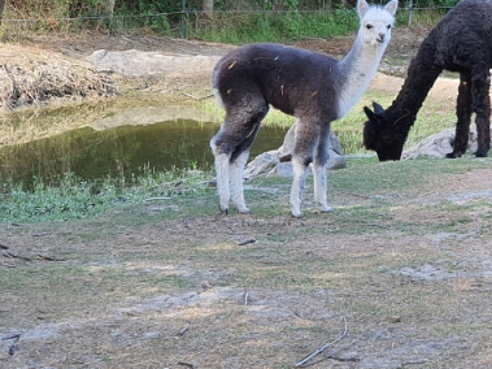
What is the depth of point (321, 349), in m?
4.590
